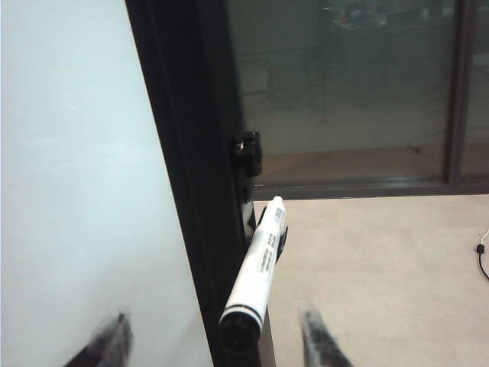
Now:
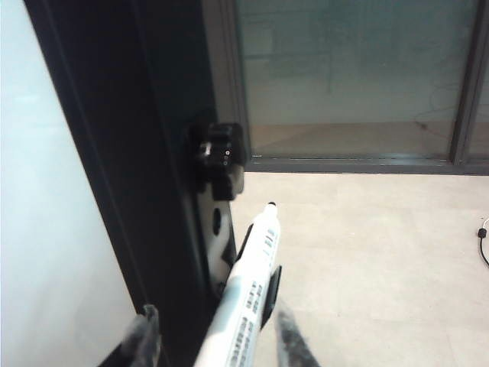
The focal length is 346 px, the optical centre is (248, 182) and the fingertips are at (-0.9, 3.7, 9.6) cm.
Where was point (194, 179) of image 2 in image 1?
[234, 164]
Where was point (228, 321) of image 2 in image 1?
[257, 249]
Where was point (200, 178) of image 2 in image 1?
[237, 163]
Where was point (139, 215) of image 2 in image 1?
[202, 187]
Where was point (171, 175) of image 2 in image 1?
[222, 161]
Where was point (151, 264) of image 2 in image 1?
[208, 220]
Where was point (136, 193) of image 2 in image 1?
[201, 173]
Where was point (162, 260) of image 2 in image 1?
[215, 216]
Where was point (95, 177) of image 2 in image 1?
[175, 162]
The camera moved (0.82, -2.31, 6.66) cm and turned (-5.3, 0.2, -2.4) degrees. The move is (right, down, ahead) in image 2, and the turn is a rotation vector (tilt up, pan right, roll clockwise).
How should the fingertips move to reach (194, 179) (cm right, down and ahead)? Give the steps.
In image 1: (234, 164)
Lens distortion: small
Corrected for the turn = (234, 164) rotated by (5.3, -0.2, 2.4) degrees = (234, 131)
Shift in y = 131 - 179 = -48 px
Pixels from centre = 131 - 182 = -51 px
Depth = (focal length × move down - pixels from centre × move ahead) / shift = (346 × (-2.31) - (-51) × 6.66) / (-48) = (-799.26 - (-339.66)) / (-48) = -459.6 / (-48) = 9.6 cm
Right of the camera = (x - centre x) × depth / focal length = (194 - 248) × 9.6 / 346 = -1.5 cm
Down from the camera = (y - centre y) × depth / focal length = (179 - 182) × 9.6 / 346 = -0.1 cm
From the fingertips = (right, down, depth) - fingertips = (-1.5, -0.1, 9.6) - (-0.9, 3.7, 9.6) = (-0.6, -3.8, 0.0) cm
Would the fingertips close on that exact spot? no
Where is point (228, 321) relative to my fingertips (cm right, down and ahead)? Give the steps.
In image 1: (257, 249)
Lens distortion: small
Corrected for the turn = (257, 249) rotated by (5.3, -0.2, 2.4) degrees = (254, 217)
Shift in y = 217 - 321 = -104 px
Pixels from centre = 217 - 182 = 35 px
Depth = (focal length × move down - pixels from centre × move ahead) / shift = (346 × (-2.31) - 35 × 6.66) / (-104) = (-799.26 - 233.1) / (-104) = -1032.36 / (-104) = 9.9 cm
Right of the camera = (x - centre x) × depth / focal length = (228 - 248) × 9.9 / 346 = -0.6 cm
Down from the camera = (y - centre y) × depth / focal length = (321 - 182) × 9.9 / 346 = 4.0 cm
From the fingertips = (right, down, depth) - fingertips = (-0.6, 4.0, 9.9) - (-0.9, 3.7, 9.6) = (0.3, 0.3, 0.3) cm
Would the fingertips close on that exact spot? yes
